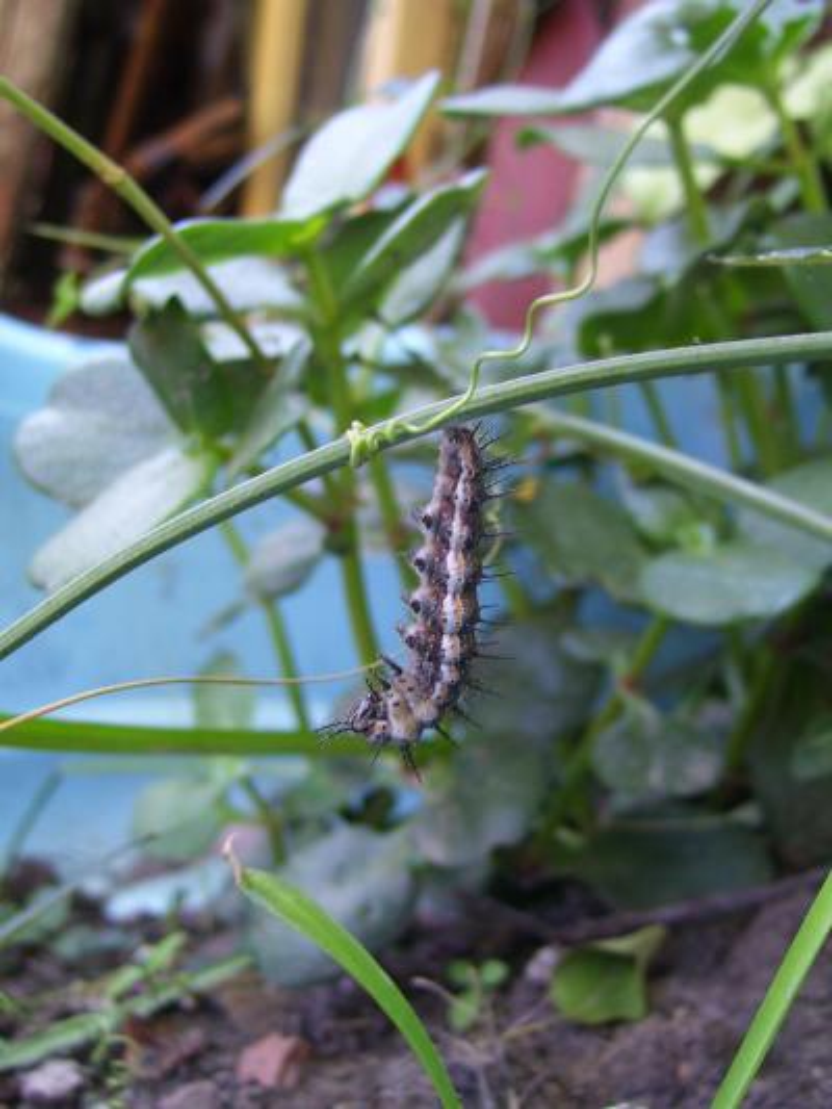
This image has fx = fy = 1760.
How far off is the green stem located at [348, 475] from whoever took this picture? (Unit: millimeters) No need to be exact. 252mm
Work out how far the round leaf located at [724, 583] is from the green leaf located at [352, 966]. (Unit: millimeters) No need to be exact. 83mm
